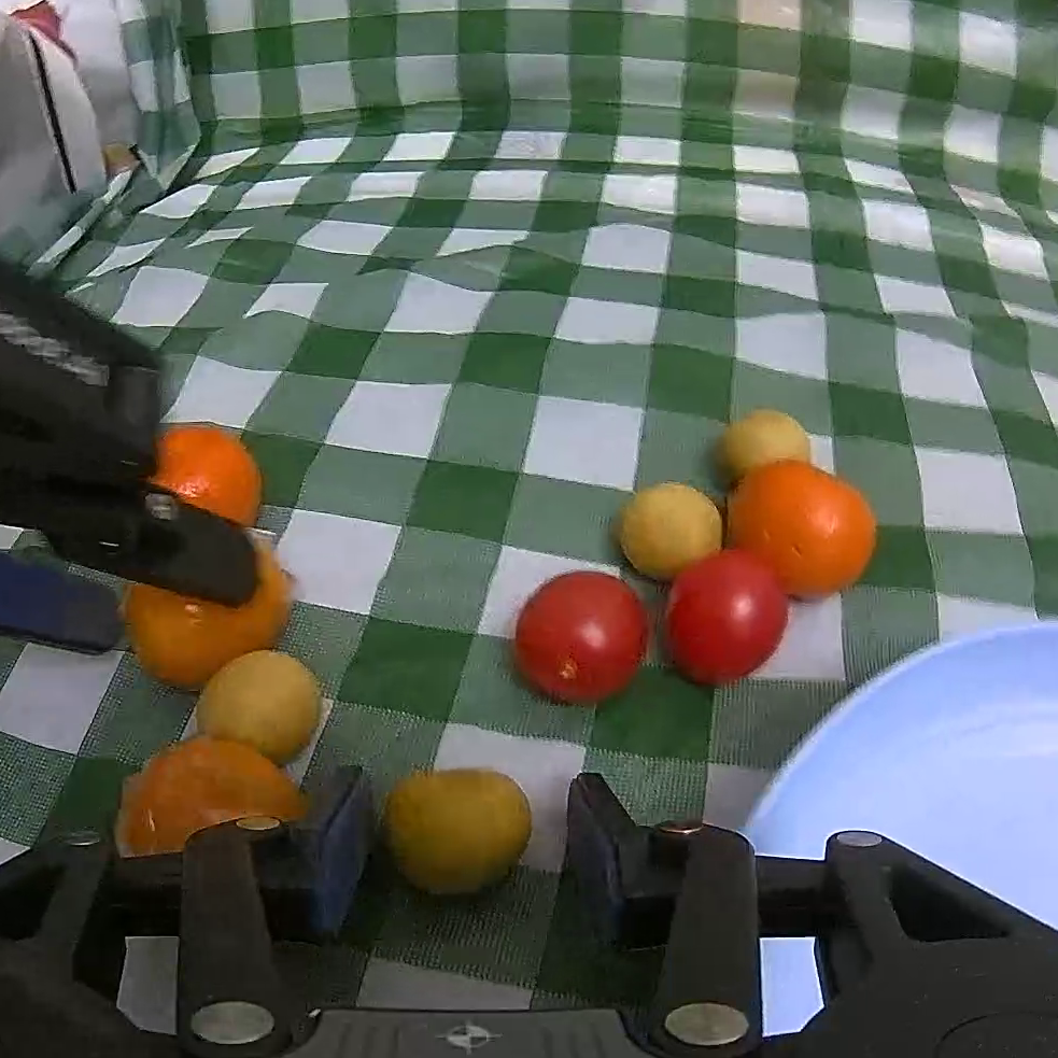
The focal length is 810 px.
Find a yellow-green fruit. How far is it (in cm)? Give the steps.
Position in the image: (456, 829)
Endpoints: (456, 770), (456, 893)
Size in the image = 893 - 770 = 123 px
Real size ≈ 2.5 cm
Distance = focal length * real size / size in the image = 810 * 2.5 / 123 = 16.5 cm
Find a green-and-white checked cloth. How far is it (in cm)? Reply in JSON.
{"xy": [517, 183], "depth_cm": 34.7}
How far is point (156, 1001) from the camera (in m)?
0.132
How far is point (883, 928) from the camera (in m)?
0.068
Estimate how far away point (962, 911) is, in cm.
7.0
